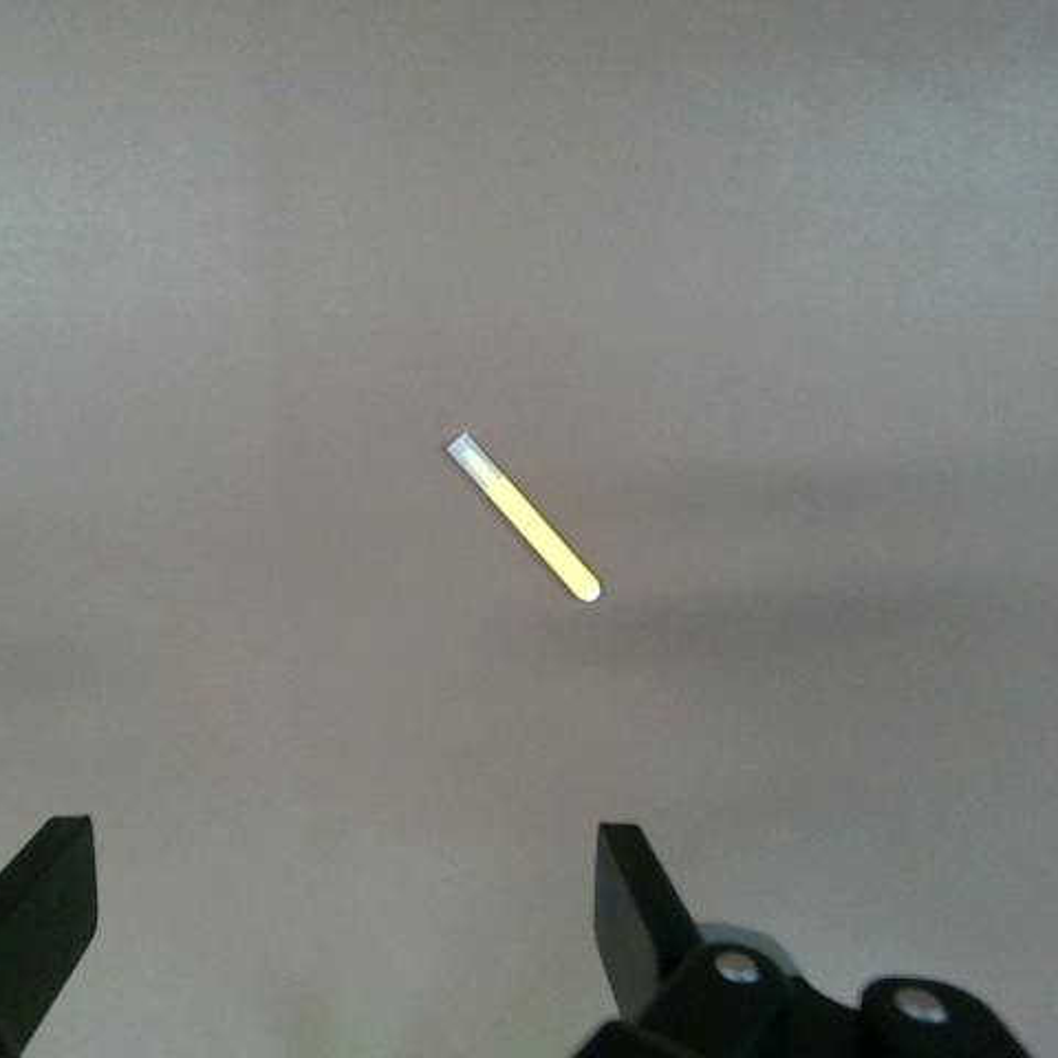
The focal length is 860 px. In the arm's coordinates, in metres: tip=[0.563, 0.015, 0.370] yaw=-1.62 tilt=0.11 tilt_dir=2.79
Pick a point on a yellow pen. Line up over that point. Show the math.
Yellow pen: at (477, 463)
Going straight down, the gripper lands at: (406, 497)
Offset right in the picture ≈ 0.043 m
Offset up in the picture ≈ 0.021 m
Picture right, in the arm's axes = (cos(yaw), sin(yaw)) = (cos(-1.62), sin(-1.62)) = (-0.049, -0.999)
Picture up, in the arm's axes = (-sin(yaw), cos(yaw)) = (0.999, -0.049)
Move = offset right × picture right + offset up × picture up = 0.043 × (-0.049, -0.999) + 0.021 × (0.999, -0.049) = (0.019, -0.044) m
Target = tip + move = (0.563, 0.015) + (0.019, -0.044) = (0.582, -0.029) m
Distance to move = √(0.019² + (-0.044)²) = 0.048 m
Lined up before the move (within 0.02 m)? 0.048 ≥ 0.02, so no
